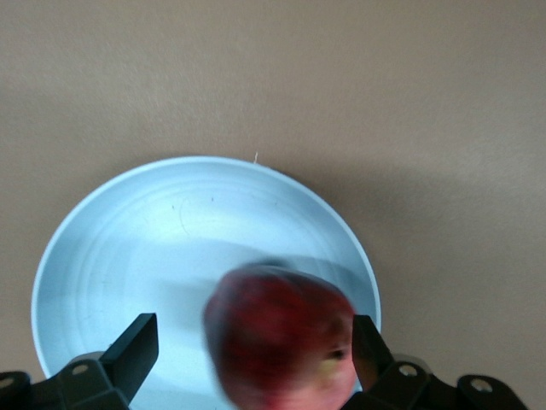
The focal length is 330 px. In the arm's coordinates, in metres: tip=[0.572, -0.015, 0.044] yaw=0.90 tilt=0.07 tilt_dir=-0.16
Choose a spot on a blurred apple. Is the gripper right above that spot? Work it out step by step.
Blurred apple: at (281, 337)
Spot straight below the gripper: (254, 333)
Gap right in the picture ≈ 0.013 m
Gap up in the picture ≈ 0.006 m
Picture right, in the arm's axes = (cos(yaw), sin(yaw)) = (cos(0.90), sin(0.90)) = (0.622, 0.783)
Picture up, in the arm's axes = (-sin(yaw), cos(yaw)) = (-0.783, 0.622)
Move = gap right × picture right + gap up × picture up = 0.013 × (0.622, 0.783) + 0.006 × (-0.783, 0.622) = (0.003, 0.014) m
Target = tip + move = (0.572, -0.015) + (0.003, 0.014) = (0.575, -0.001) m
Length of the move = √(0.003² + 0.014²) = 0.014 m
Lined up (within 0.02 m)? 0.014 < 0.02, so yes
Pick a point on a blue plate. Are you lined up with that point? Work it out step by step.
Blue plate: at (127, 248)
Spot straight below the gripper: (254, 333)
Gap right in the picture ≈ -0.073 m
Gap up in the picture ≈ 0.036 m
Picture right, in the arm's axes = (cos(yaw), sin(yaw)) = (cos(0.90), sin(0.90)) = (0.622, 0.783)
Picture up, in the arm's axes = (-sin(yaw), cos(yaw)) = (-0.783, 0.622)
Move = gap right × picture right + gap up × picture up = -0.073 × (0.622, 0.783) + 0.036 × (-0.783, 0.622) = (-0.074, -0.035) m
Target = tip + move = (0.572, -0.015) + (-0.074, -0.035) = (0.498, -0.050) m
Length of the move = √((-0.074)² + (-0.035)²) = 0.082 m
Lined up (within 0.02 m)? 0.082 ≥ 0.02, so no
